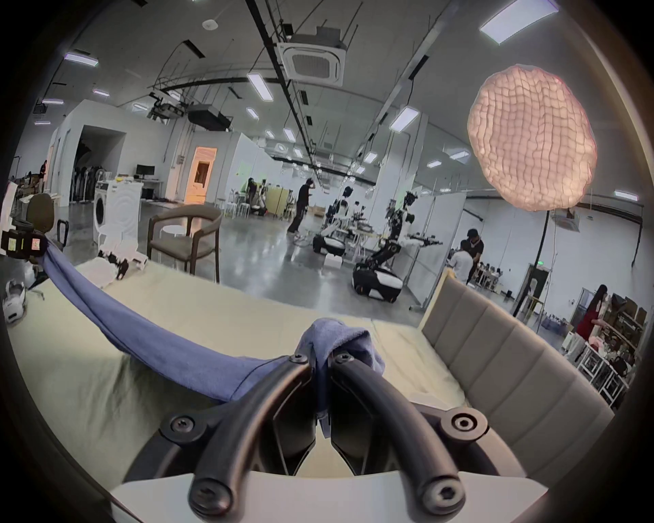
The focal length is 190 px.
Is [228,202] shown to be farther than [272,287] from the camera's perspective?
Yes

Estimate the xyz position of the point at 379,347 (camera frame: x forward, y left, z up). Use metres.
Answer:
(0.765, -0.225, -0.369)

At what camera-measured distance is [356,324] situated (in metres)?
0.916

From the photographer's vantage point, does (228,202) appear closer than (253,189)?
Yes

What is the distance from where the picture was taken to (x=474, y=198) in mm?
6398

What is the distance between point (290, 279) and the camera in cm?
247.4

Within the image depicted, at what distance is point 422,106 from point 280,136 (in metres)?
5.456

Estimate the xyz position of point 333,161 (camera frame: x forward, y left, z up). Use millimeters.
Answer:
(7622, -281, 4312)

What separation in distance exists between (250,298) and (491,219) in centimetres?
941.3

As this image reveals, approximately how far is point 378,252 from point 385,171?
4003mm

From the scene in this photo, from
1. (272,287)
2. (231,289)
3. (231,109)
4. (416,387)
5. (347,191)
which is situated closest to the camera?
(416,387)

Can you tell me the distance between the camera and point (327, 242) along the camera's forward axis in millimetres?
3952

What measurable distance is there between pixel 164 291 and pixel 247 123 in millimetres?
8003

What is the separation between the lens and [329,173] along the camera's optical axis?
23.902 ft

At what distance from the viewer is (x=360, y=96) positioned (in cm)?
458.6

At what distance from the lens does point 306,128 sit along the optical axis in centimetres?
701.2

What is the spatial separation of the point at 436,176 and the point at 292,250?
6.759 metres

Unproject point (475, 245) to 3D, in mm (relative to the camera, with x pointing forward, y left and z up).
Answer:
(2841, -2680, 298)

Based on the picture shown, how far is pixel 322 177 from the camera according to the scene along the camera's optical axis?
7334 millimetres

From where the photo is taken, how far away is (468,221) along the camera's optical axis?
704.0 cm

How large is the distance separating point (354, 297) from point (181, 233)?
2123 mm

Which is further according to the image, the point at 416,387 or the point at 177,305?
the point at 177,305

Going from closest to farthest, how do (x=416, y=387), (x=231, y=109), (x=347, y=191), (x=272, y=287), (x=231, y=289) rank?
(x=416, y=387), (x=231, y=289), (x=272, y=287), (x=347, y=191), (x=231, y=109)
